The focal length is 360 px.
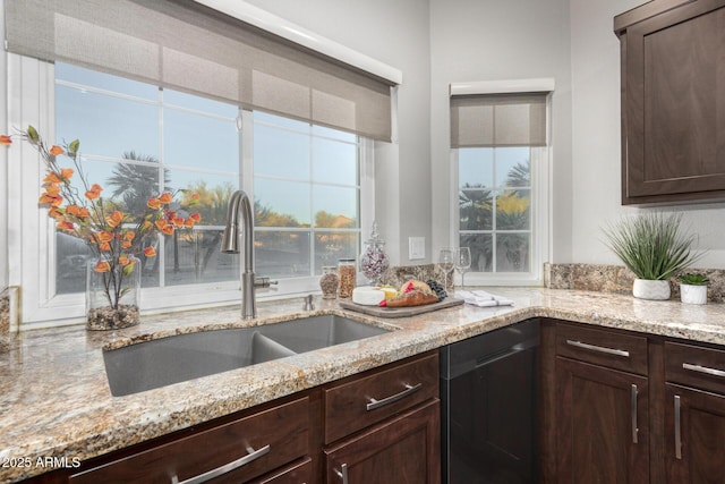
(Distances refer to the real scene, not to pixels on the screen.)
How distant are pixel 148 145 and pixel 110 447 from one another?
1.16m

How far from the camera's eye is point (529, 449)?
153cm

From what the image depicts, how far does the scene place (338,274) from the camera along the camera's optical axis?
5.71 ft

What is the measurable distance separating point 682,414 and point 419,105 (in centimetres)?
181

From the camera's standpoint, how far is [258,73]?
150cm

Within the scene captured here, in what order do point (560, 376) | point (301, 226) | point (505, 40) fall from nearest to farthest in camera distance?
1. point (560, 376)
2. point (301, 226)
3. point (505, 40)

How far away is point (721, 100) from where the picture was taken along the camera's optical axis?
141 cm

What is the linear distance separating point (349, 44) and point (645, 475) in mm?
2194

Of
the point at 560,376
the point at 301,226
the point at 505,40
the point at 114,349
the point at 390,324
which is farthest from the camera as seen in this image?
the point at 505,40

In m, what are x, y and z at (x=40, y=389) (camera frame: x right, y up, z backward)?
(-0.61, -0.28, -0.69)

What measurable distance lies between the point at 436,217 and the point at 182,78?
4.84 ft

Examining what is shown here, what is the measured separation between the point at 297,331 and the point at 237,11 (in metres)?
1.24

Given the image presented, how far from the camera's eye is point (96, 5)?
45.3 inches

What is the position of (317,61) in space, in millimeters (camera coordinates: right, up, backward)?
(-208, 838, -1692)

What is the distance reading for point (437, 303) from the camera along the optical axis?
1.52 metres

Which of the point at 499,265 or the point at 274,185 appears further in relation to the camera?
the point at 499,265

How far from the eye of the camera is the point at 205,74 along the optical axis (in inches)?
53.7

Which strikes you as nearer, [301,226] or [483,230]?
[301,226]

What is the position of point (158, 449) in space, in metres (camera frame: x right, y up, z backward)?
(-0.34, -0.35, -0.61)

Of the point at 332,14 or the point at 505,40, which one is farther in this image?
the point at 505,40

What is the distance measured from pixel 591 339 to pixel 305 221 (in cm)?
135

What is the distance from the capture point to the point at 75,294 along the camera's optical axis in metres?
1.21

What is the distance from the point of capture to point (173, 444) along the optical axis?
0.62 m
